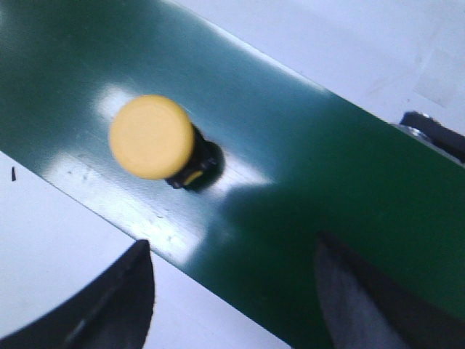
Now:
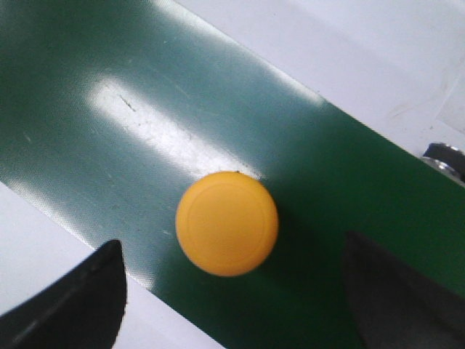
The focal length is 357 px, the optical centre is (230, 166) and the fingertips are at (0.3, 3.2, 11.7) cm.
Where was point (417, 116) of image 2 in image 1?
[395, 90]
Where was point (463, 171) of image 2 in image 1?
[434, 136]
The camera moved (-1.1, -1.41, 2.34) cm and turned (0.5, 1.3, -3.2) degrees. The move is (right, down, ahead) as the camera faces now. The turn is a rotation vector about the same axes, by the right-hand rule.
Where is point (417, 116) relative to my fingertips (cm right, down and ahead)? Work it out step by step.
Same point in image 1: (395, 90)
Lens distortion: small
With the camera's turn undone = (395, 90) rotated by (-0.5, -1.3, 3.2) degrees = (389, 103)
Parallax in x = 389 - 417 = -28 px
Pixels from centre = 389 - 230 = 159 px
Depth = (focal length × move right - pixels from centre × move ahead) / parallax = (357 × (-1.1) - 159 × 2.34) / (-28) = (-392.7 - 372.06) / (-28) = -764.76 / (-28) = 27.3 cm
Right of the camera ≈ 14.2 cm
Down from the camera ≈ -3.7 cm
Offset = (right, down, depth) - fingertips = (14.2, -3.7, 27.3) - (0.3, 3.2, 11.7) = (13.9, -6.9, 15.6) cm
Between the fingers? no
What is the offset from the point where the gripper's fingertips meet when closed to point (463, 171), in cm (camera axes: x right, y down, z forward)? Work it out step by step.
Same point in image 1: (434, 136)
Lens distortion: small
With the camera's turn undone = (434, 136) rotated by (-0.5, -1.3, 3.2) degrees = (425, 151)
Parallax in x = 425 - 463 = -38 px
Pixels from centre = 425 - 230 = 195 px
Depth = (focal length × move right - pixels from centre × move ahead) / parallax = (357 × (-1.1) - 195 × 2.34) / (-38) = (-392.7 - 456.3) / (-38) = -849 / (-38) = 22.3 cm
Right of the camera ≈ 14.4 cm
Down from the camera ≈ 0.3 cm
Offset = (right, down, depth) - fingertips = (14.4, 0.3, 22.3) - (0.3, 3.2, 11.7) = (14.1, -2.9, 10.6) cm
Between the fingers? no
